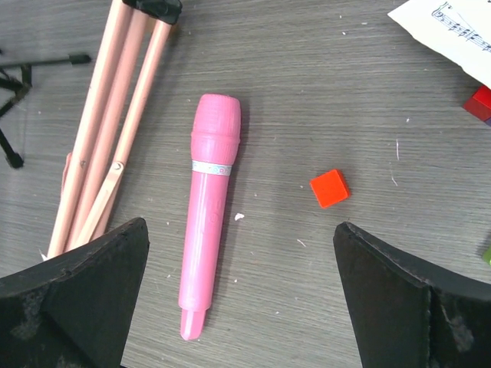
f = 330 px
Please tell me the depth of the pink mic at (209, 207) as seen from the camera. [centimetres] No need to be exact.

About 30cm from the camera.

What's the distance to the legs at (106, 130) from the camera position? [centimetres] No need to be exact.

Looks like 31cm.

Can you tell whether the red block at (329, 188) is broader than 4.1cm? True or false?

false

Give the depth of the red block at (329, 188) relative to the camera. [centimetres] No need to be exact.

It's about 27cm away.

